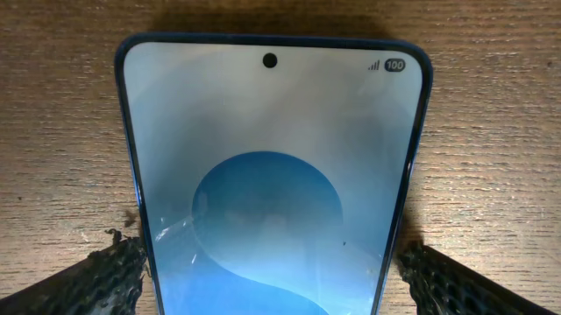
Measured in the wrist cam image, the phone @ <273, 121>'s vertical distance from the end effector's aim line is 1.9 inches up.
